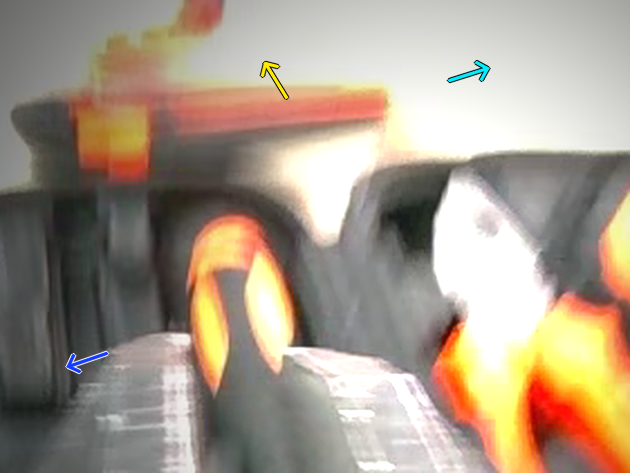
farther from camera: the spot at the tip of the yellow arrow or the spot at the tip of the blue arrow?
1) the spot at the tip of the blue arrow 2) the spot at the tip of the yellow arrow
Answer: 2
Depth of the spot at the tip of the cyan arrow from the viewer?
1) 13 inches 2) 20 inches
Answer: 1
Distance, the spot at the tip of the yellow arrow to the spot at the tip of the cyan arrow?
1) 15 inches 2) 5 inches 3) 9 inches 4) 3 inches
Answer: 4
